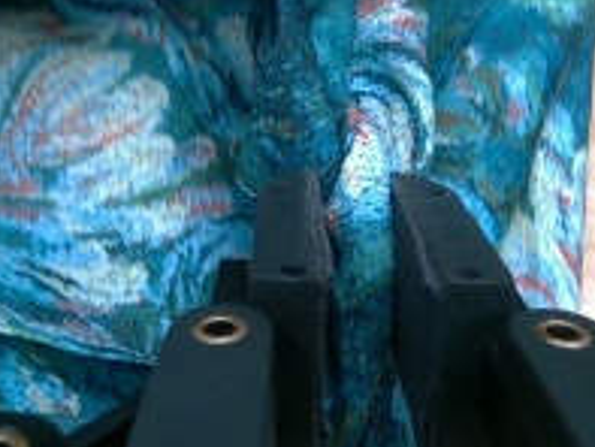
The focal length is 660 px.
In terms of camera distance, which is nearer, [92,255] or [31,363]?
[31,363]

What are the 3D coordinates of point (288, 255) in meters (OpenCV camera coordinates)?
(-0.001, 0.003, 0.076)

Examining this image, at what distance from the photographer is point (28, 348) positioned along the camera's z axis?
3.88 inches

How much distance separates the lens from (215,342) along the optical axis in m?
0.066

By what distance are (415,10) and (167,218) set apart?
0.206ft

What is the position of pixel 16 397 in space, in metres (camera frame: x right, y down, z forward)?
(-0.040, 0.025, 0.095)

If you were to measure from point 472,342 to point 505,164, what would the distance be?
6.5 cm

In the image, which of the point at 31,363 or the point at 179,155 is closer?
the point at 31,363

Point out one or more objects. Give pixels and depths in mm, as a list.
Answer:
- cloth (107, 137): 125 mm

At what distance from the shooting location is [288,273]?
0.074 metres

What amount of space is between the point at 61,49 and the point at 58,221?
0.125ft

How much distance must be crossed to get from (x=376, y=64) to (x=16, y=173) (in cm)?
6.9

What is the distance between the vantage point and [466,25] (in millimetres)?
161

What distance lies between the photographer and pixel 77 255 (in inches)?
4.62

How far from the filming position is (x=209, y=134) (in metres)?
0.121

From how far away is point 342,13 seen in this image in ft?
0.416

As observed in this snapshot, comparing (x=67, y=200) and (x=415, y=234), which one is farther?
(x=67, y=200)

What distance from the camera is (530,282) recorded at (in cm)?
11.6
